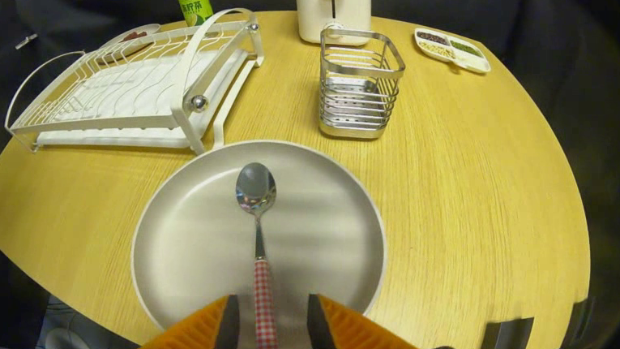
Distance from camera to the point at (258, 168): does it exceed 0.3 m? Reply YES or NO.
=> NO
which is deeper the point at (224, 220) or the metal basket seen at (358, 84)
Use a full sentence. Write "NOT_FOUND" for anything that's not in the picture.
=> Of the point at (224, 220) and the metal basket seen at (358, 84), the camera is farther from the metal basket seen at (358, 84).
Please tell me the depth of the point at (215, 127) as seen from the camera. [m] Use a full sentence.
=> Relative to the camera, the point at (215, 127) sits at a depth of 0.264 m.
